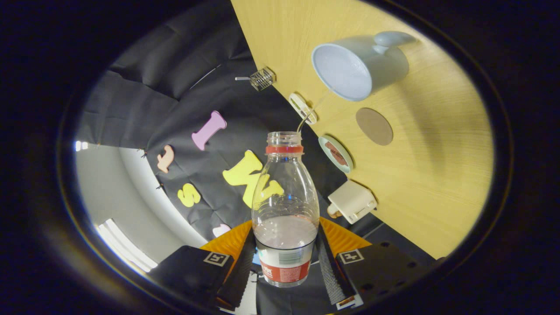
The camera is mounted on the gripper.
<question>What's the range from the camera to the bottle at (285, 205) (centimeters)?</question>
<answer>10cm</answer>
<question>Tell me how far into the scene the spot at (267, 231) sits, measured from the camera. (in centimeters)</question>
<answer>10cm</answer>
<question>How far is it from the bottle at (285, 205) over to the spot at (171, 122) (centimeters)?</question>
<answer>128cm</answer>
